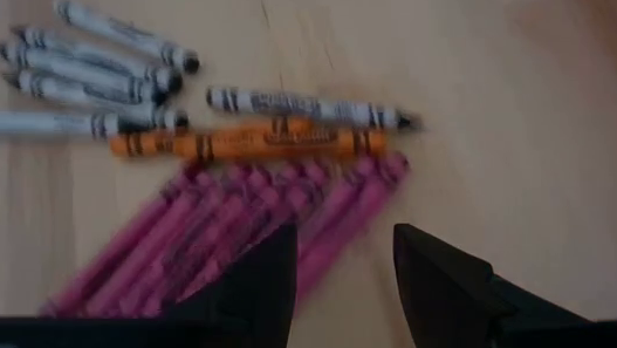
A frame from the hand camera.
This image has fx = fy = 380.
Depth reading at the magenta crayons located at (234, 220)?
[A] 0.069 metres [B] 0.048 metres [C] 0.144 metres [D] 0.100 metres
C
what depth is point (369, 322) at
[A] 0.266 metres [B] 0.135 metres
B
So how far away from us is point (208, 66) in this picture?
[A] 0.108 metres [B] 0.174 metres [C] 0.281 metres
B
